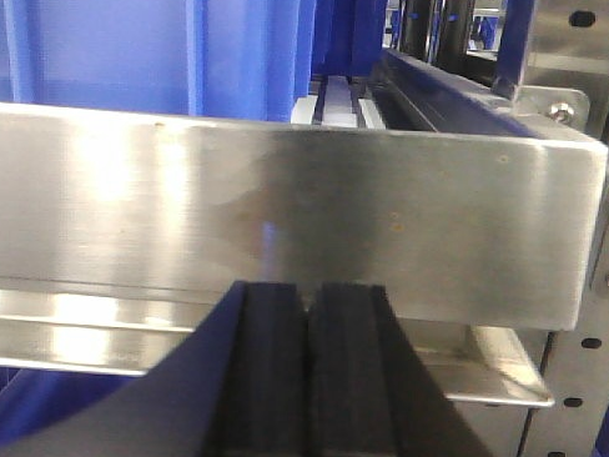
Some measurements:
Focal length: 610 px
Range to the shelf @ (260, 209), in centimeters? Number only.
21.0
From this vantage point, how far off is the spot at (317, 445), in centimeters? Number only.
7.1
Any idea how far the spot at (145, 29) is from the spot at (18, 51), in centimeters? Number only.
5.0
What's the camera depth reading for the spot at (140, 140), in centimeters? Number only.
21.6
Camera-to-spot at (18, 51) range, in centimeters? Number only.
22.4
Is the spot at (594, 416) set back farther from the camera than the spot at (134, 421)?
yes
